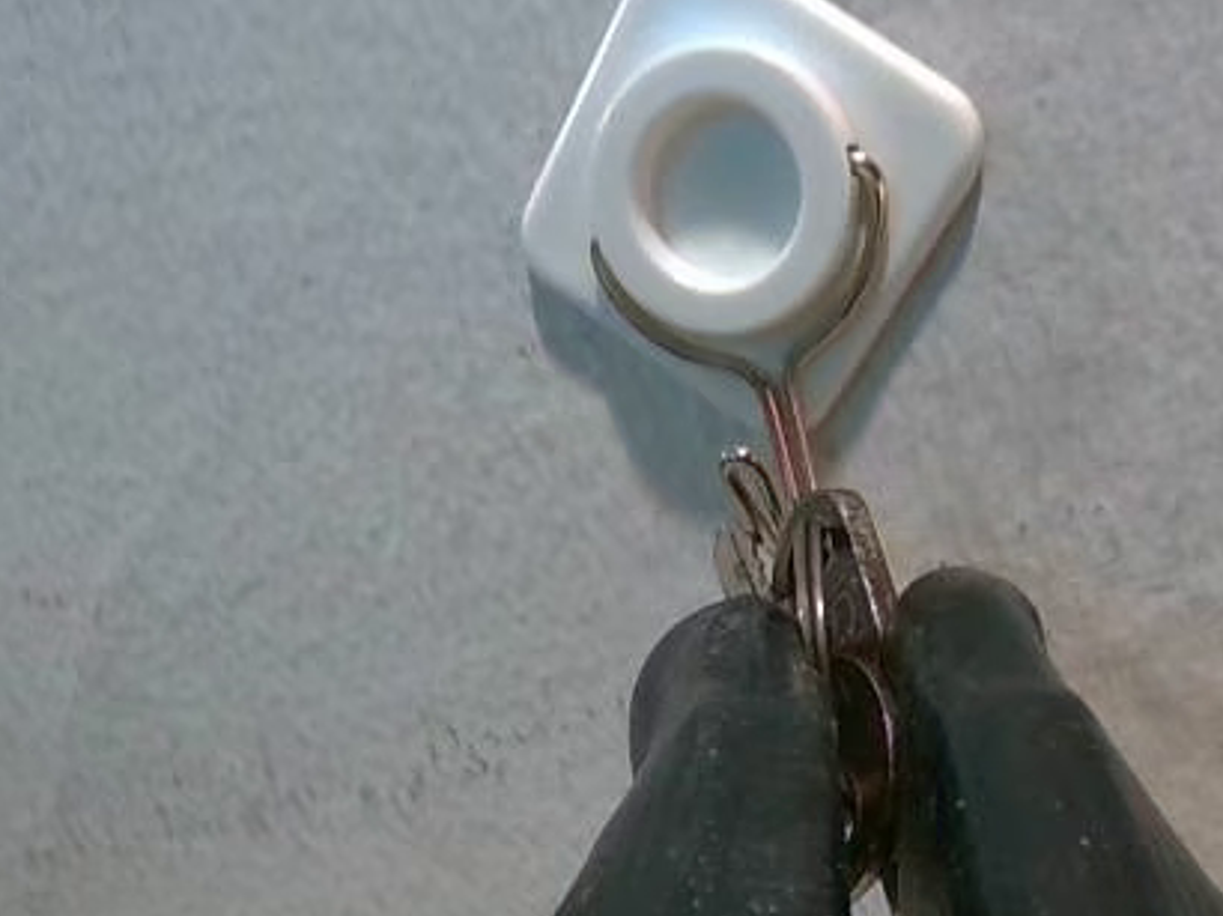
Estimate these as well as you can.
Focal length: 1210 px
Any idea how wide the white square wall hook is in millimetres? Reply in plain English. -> The width across the white square wall hook works out to 41 mm.
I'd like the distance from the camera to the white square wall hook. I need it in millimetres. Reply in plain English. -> From where the picture was taken, the white square wall hook is about 125 mm away.
